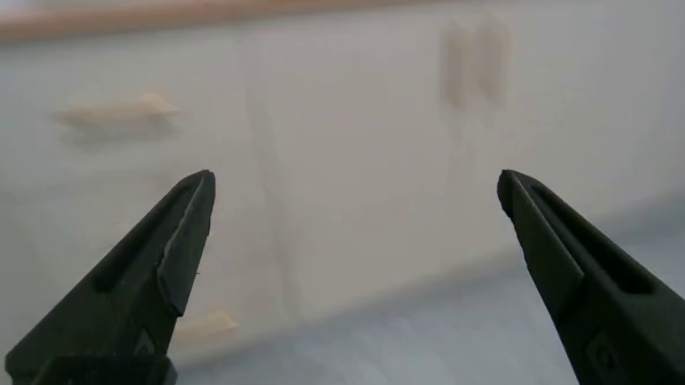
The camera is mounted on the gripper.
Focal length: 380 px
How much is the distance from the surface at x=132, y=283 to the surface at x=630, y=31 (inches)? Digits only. 45.3
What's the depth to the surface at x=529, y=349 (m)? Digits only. 0.953
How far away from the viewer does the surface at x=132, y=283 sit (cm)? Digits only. 7.4
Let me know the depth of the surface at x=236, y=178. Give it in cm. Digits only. 69.5
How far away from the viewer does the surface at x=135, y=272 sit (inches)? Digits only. 3.0
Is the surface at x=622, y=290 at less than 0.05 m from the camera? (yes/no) No
